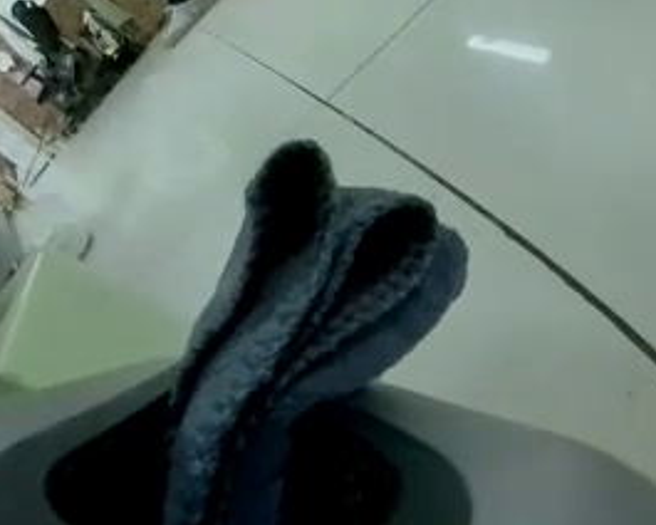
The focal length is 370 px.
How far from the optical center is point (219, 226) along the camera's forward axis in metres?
0.271

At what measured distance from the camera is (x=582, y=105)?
0.139 meters

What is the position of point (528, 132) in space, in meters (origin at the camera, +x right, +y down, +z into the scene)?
(0.088, -0.051, 0.151)

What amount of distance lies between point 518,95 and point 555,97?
0.061ft

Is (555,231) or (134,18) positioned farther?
(134,18)

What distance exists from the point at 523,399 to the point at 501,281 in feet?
0.132

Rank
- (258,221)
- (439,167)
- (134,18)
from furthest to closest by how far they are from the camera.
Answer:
(134,18) → (439,167) → (258,221)

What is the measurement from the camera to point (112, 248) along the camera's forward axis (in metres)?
0.388

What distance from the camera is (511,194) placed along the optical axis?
0.477ft

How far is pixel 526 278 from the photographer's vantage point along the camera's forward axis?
12.8 cm

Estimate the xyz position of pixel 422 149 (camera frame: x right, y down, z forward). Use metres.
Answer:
(0.049, -0.055, 0.185)

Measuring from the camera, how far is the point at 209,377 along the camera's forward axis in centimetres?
7.1

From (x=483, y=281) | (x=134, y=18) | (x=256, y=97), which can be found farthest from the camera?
(x=134, y=18)

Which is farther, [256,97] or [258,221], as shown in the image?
[256,97]

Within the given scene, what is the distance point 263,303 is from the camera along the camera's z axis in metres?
0.071

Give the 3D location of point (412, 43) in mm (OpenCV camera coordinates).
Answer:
(65, -147, 234)

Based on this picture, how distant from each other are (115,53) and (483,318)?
11.498 ft

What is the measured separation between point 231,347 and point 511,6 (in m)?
0.243

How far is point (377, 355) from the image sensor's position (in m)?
0.078

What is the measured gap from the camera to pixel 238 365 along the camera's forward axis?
0.070 metres

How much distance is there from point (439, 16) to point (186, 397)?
0.905 ft

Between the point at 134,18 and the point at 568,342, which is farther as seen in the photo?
the point at 134,18
